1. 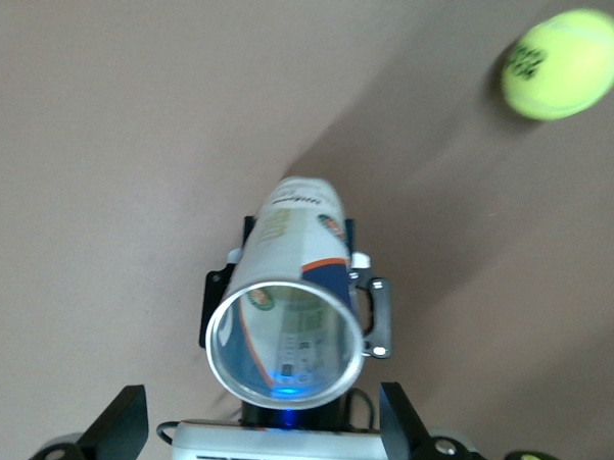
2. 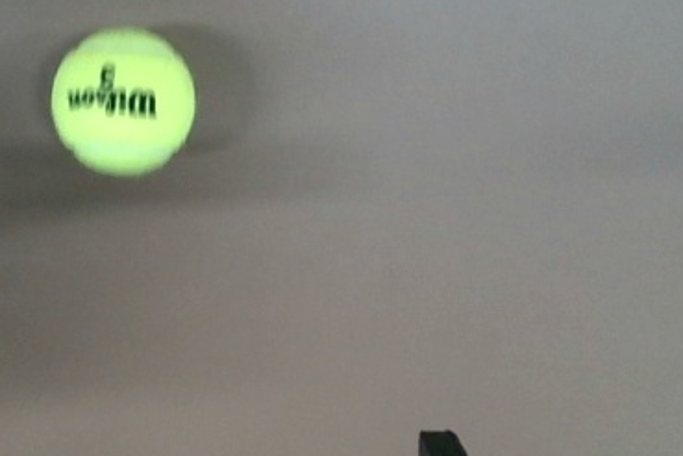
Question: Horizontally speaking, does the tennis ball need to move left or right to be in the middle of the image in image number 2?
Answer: right

